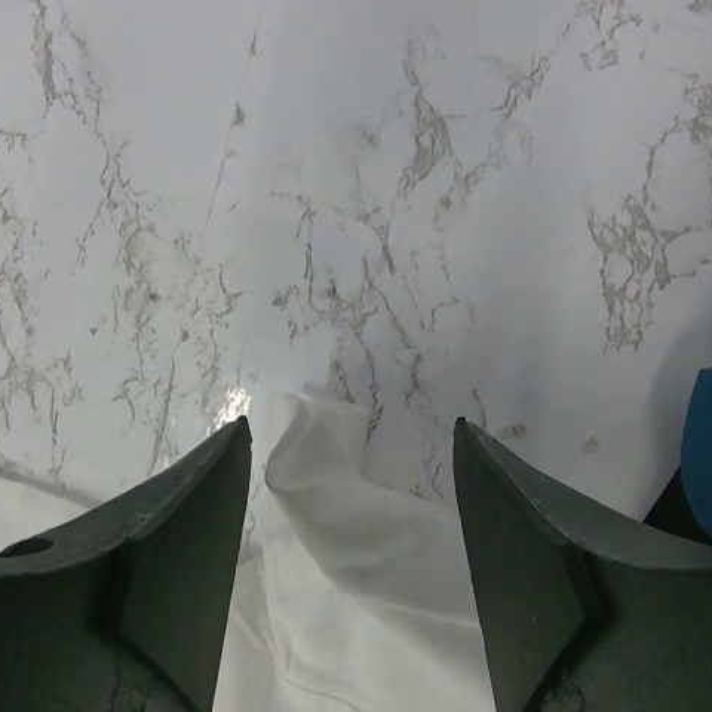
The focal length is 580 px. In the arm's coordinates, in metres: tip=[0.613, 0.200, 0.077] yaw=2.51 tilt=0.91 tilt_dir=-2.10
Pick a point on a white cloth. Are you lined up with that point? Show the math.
White cloth: at (352, 616)
Going straight down, the gripper lands at: (372, 421)
Error right in the picture ≈ -0.008 m
Error up in the picture ≈ -0.070 m
Picture right, in the arm's axes = (cos(yaw), sin(yaw)) = (cos(2.51), sin(2.51)) = (-0.807, 0.590)
Picture up, in the arm's axes = (-sin(yaw), cos(yaw)) = (-0.590, -0.807)
Move = error right × picture right + error up × picture up = -0.008 × (-0.807, 0.590) + (-0.070) × (-0.590, -0.807) = (0.048, 0.052) m
Target = tip + move = (0.613, 0.200) + (0.048, 0.052) = (0.661, 0.252) m
Distance to move = √(0.048² + 0.052²) = 0.071 m
Lined up (within 0.02 m)? 0.071 ≥ 0.02, so no
